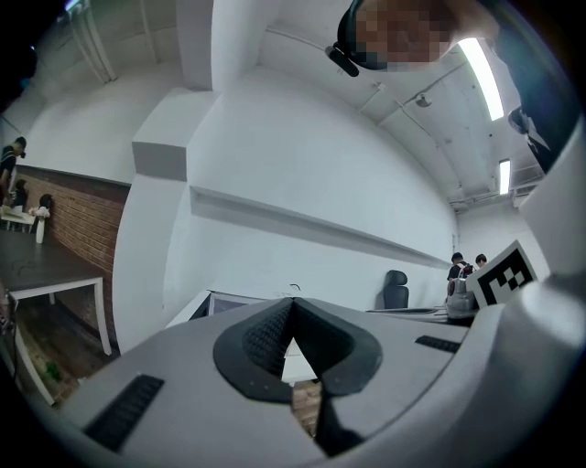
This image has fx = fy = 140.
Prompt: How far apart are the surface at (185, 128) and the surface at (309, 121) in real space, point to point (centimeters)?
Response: 96 centimeters

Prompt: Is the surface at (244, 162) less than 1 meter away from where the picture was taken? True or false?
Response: True

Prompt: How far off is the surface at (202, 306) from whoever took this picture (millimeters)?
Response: I'd say 343 millimeters.

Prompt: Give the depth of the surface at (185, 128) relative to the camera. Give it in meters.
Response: Somewhere near 0.53 meters.

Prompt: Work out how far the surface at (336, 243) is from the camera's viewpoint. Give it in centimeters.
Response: Close to 114 centimeters.

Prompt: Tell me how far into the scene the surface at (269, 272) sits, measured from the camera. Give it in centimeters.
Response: 94 centimeters from the camera.

